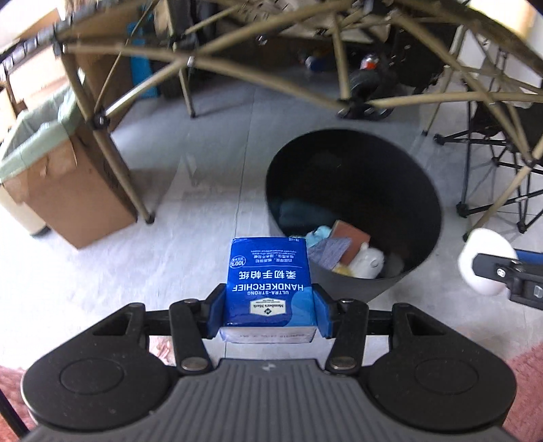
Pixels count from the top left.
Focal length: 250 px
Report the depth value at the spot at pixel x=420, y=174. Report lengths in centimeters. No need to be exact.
It's roughly 29 centimeters from the lens.
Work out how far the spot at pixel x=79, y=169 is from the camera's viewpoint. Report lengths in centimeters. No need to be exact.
That's 38 centimeters.
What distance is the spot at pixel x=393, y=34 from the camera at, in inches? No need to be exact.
Its depth is about 21 inches.
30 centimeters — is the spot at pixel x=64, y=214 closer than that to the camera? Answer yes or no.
no
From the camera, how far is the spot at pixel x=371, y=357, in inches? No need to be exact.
About 17 inches.
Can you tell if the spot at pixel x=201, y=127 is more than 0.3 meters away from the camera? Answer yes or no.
yes
